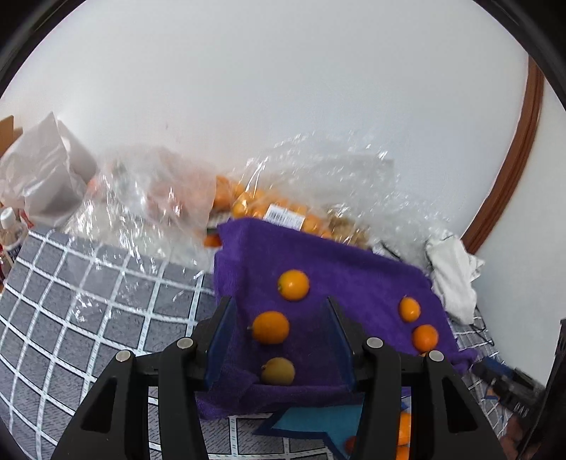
**For moving the yellow fruit at pixel (293, 285) to the yellow-green fruit at pixel (278, 371), state the direction in the image: up or down.**
down

**I'm curious, is the yellow fruit at pixel (293, 285) narrower than 6 cm? Return a boolean.**
true

**Is the yellow-green fruit at pixel (278, 371) down or up from the purple cloth at pixel (368, 285) as it appears in the image?**
down

**Determine if the yellow fruit at pixel (293, 285) sits right or left of the large orange at pixel (425, 336) in the picture.**
left

**Which side of the image would the purple cloth at pixel (368, 285) move toward on its way to the yellow-green fruit at pixel (278, 371), the left or the right?**
left

